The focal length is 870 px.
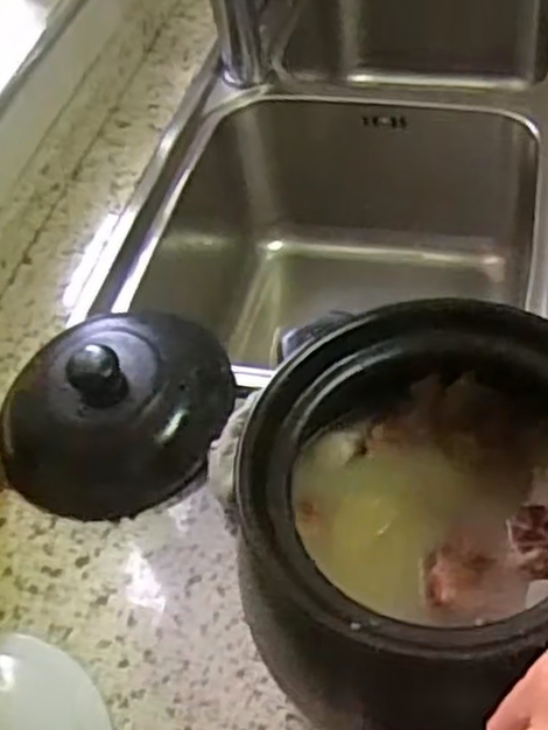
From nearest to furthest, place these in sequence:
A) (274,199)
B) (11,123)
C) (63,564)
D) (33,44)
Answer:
(63,564) < (11,123) < (33,44) < (274,199)

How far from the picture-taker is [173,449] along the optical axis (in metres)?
0.632

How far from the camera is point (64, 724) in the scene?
0.527 m

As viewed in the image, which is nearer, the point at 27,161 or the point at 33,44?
the point at 27,161

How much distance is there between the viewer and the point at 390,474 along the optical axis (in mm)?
526

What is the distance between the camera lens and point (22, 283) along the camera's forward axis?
76.5 cm

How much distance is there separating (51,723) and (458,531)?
0.263 m

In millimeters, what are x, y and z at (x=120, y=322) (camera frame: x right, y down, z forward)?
(-112, -32, 663)

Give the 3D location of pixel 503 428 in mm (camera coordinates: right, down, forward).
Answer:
(141, 39, 518)

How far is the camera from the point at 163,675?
537mm

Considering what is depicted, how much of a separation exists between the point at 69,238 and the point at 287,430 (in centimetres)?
42.2

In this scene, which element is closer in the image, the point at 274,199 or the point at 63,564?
the point at 63,564

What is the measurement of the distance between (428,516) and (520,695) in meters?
0.200

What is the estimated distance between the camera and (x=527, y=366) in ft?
1.492

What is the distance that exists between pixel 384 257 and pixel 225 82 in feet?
0.846

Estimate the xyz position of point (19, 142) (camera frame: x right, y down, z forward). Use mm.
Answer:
(-218, -193, 779)

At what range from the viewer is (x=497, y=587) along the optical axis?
46.7 centimetres

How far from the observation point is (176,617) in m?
0.558

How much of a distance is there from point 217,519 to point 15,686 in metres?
0.154

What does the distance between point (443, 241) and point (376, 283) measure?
0.308ft

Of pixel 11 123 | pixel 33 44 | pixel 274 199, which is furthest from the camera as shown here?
pixel 274 199

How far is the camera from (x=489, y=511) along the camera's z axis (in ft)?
1.649

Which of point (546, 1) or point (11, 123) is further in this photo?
point (546, 1)
